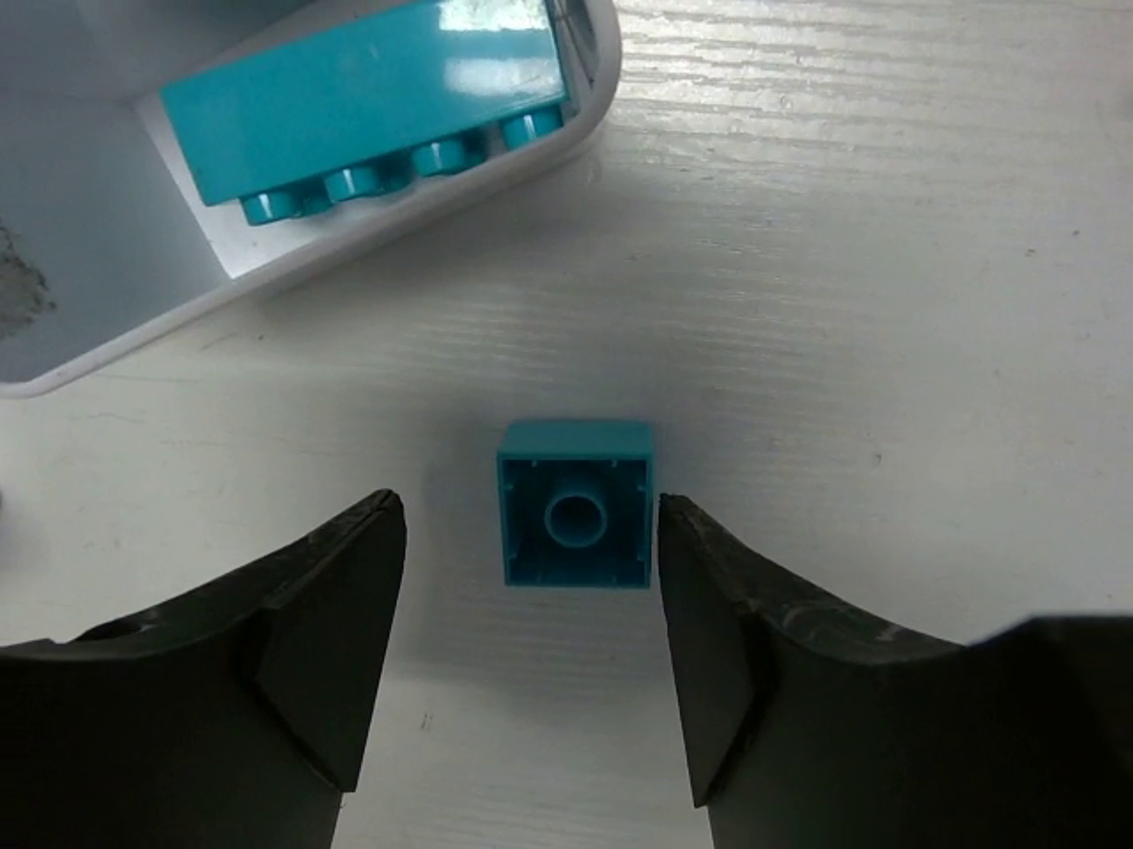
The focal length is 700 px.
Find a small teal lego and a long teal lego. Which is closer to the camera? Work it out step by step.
Small teal lego: at (576, 504), depth ≈ 15.0 cm
Long teal lego: at (374, 107), depth ≈ 10.5 cm
Compare the depths: 10.5 < 15.0
Closer: long teal lego
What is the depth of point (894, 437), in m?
0.16
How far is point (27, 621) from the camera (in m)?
0.20
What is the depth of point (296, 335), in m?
0.16
